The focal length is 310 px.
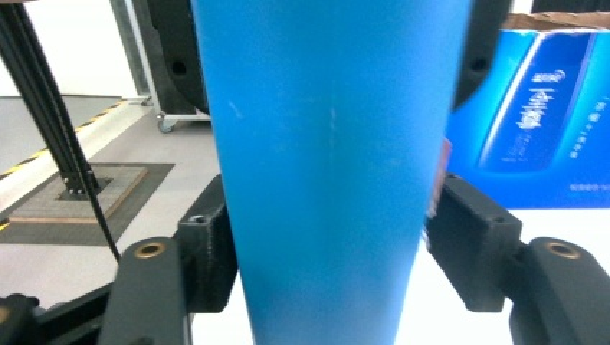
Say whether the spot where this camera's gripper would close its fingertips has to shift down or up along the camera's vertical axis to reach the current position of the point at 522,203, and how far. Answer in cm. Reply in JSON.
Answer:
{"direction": "down", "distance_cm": 2.4}

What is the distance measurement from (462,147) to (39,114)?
59.91 inches

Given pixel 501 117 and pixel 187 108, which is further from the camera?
pixel 187 108

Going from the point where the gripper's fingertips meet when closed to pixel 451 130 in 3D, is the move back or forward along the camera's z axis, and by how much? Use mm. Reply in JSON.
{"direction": "forward", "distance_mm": 147}

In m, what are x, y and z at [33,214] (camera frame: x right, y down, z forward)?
(-1.145, 0.182, 1.312)

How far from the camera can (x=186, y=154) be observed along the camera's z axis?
5.803 ft

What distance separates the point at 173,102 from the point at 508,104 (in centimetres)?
204.1

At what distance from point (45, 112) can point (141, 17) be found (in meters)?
0.834

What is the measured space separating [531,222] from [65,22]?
10.853 feet

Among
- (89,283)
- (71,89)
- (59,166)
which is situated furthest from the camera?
(71,89)

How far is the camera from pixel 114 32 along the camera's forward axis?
248.3 cm

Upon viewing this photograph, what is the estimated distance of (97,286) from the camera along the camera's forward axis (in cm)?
102.8

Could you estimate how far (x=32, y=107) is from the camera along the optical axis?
120.1 centimetres

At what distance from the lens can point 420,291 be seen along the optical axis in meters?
0.229

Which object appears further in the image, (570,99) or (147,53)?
(147,53)

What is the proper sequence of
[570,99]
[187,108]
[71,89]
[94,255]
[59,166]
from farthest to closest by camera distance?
[71,89] → [187,108] → [59,166] → [94,255] → [570,99]

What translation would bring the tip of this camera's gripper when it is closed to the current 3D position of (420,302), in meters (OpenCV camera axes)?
(0.074, 0.086, 0.108)

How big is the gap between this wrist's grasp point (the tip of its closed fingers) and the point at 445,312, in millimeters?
162

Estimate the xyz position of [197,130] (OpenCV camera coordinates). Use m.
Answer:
(-0.703, -0.277, 2.061)

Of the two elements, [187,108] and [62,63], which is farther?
[62,63]

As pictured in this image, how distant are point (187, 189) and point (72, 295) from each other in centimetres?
60.9

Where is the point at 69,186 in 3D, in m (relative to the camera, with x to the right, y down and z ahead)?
(-1.047, 0.063, 1.384)

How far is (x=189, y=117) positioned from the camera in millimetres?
2002

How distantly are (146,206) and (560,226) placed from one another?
143.9 cm

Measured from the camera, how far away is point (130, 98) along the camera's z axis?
2.682 m

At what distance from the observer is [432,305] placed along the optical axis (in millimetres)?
219

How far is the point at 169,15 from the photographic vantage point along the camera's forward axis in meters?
0.063
